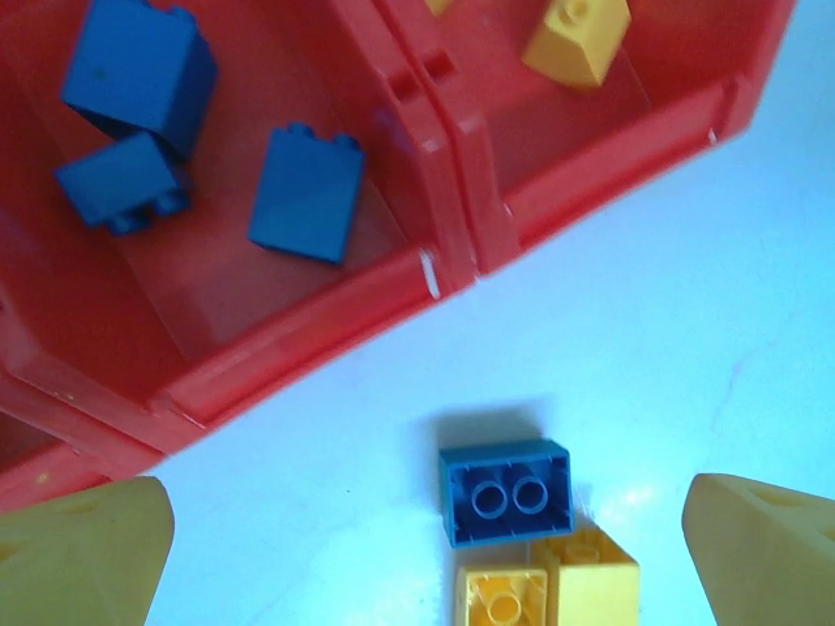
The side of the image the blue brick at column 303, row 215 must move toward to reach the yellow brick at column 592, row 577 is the right.
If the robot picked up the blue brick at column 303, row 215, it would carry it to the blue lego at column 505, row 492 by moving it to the right in the frame.
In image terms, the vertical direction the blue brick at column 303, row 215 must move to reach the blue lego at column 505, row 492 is down.
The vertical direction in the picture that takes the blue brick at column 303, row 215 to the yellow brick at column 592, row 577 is down.
